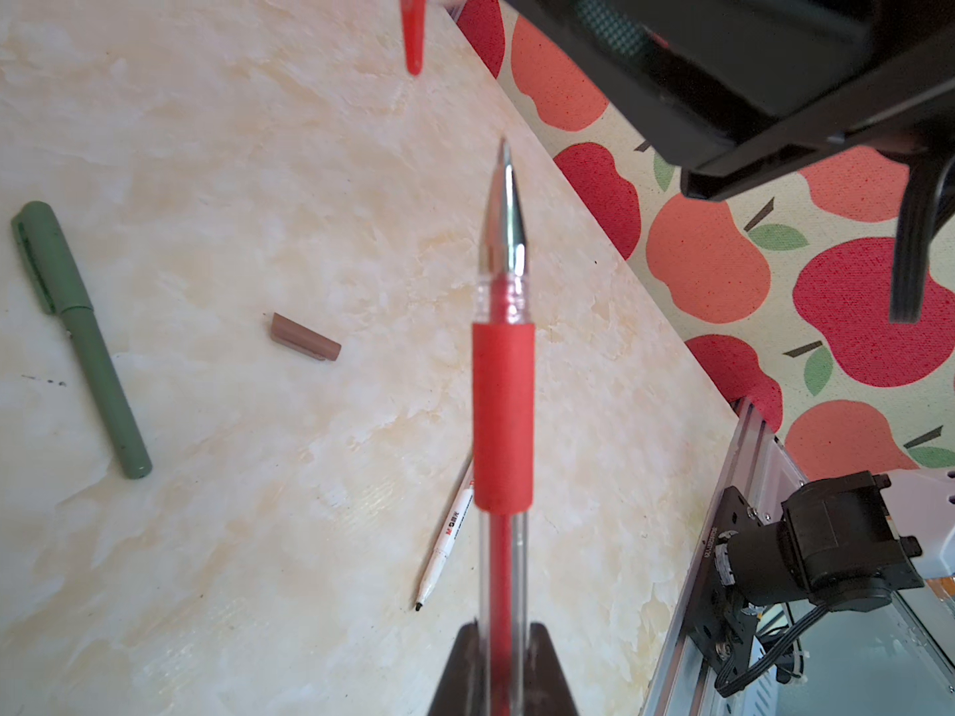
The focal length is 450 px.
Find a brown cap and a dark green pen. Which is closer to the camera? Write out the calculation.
Brown cap: pixel (291, 333), depth ~ 26.8 cm
Dark green pen: pixel (39, 236), depth ~ 21.1 cm
Comparison: 21.1 < 26.8
Closer to the camera: dark green pen
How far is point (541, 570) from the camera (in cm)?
31.2
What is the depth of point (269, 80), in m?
0.366
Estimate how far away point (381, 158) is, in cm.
40.8
